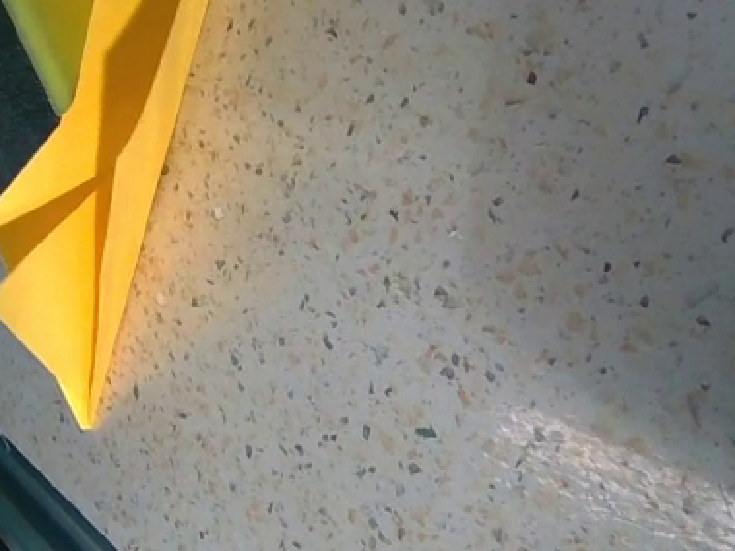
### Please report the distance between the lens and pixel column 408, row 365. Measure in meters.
~0.159 m

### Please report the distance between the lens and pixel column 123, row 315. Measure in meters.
~0.249 m

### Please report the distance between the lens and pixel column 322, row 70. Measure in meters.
~0.172 m

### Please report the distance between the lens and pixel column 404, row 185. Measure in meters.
~0.157 m

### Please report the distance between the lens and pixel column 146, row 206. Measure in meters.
~0.229 m

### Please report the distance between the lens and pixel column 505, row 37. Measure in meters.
~0.137 m

